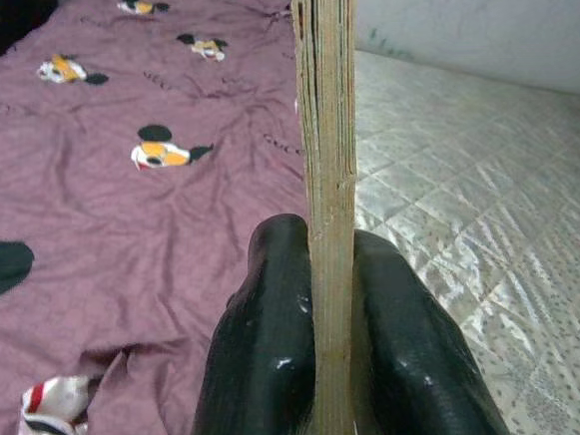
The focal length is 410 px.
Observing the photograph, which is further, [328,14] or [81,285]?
[81,285]

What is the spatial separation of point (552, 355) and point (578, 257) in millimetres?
267

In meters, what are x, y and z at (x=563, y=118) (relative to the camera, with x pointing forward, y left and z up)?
(1.242, -0.856, 0.311)

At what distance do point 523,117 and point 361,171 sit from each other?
0.716 metres

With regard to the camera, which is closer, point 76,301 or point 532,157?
point 76,301

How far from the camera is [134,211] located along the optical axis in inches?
22.06

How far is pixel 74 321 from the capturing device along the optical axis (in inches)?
16.53

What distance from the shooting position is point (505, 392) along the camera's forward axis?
1.571 feet

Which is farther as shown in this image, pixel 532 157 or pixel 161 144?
pixel 532 157

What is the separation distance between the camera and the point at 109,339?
41.0 cm

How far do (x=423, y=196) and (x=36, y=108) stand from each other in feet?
2.320

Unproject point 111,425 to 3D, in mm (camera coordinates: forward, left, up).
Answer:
(316, 137, -160)

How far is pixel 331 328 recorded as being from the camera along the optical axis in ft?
0.243

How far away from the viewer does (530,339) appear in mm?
547

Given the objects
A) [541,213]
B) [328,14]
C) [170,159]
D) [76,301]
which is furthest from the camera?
[541,213]

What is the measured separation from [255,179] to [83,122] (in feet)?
1.038

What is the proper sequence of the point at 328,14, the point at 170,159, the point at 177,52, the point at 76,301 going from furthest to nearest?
the point at 177,52, the point at 170,159, the point at 76,301, the point at 328,14

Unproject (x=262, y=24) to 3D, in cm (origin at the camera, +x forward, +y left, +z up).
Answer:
(118.0, 8.2, 56.6)

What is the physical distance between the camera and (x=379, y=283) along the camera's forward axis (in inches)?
2.72

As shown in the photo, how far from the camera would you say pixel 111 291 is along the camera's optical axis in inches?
17.91

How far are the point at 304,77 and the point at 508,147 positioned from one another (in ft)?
3.590

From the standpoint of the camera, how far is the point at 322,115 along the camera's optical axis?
2.76 inches

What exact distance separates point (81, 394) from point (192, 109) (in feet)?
1.894
